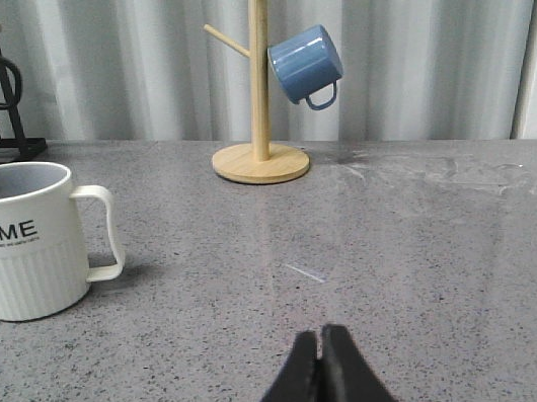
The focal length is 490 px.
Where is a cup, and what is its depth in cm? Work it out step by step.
Pixel: (44, 273)
Edges: (60, 165), (60, 310)
Span in pixels = 310 - 165 = 145 px
True span ~ 10.5 cm
Distance from the camera = focal length * true span / span in pixels = 490 * 10.5 / 145 = 35.5 cm
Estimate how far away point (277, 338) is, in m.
0.336
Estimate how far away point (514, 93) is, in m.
0.762
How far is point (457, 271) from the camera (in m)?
0.417
